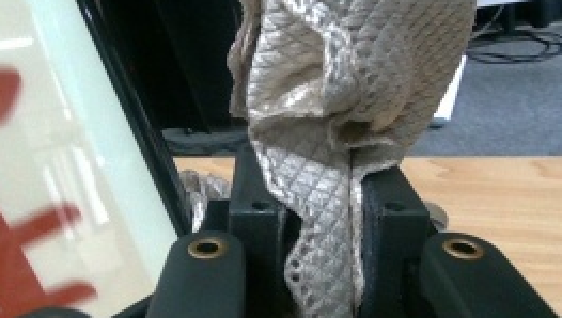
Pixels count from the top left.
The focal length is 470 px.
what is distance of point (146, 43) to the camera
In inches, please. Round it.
61
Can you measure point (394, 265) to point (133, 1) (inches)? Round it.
60
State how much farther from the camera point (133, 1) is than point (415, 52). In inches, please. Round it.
53
